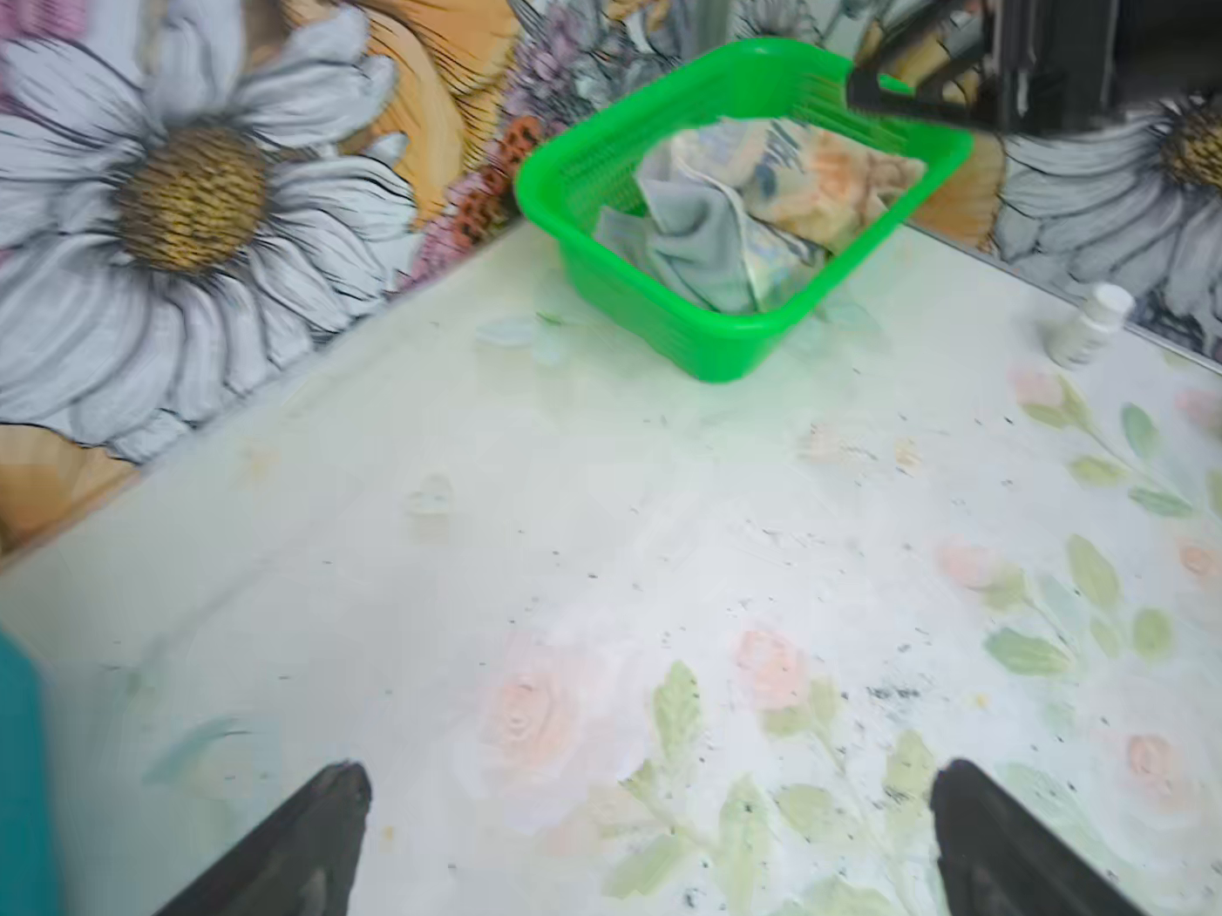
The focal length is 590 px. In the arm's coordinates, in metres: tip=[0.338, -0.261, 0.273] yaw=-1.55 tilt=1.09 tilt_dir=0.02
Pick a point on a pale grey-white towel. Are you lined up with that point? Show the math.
Pale grey-white towel: at (685, 243)
Where the gripper would land, going straight down: (643, 884)
Gap right in the image ≈ 0.034 m
Gap up in the image ≈ 0.371 m
Image right, in the arm's axes = (cos(yaw), sin(yaw)) = (cos(-1.55), sin(-1.55)) = (0.021, -1.000)
Image up, in the arm's axes = (-sin(yaw), cos(yaw)) = (1.000, 0.021)
Move = gap right * image right + gap up * image up = 0.034 * (0.021, -1.000) + 0.371 * (1.000, 0.021) = (0.372, -0.026) m
New position = tip + move = (0.338, -0.261) + (0.372, -0.026) = (0.710, -0.287) m
Distance to move = sqrt(0.372^2 + (-0.026)^2) = 0.373 m
Lined up (within 0.02 m)? 0.373 >= 0.02, so no
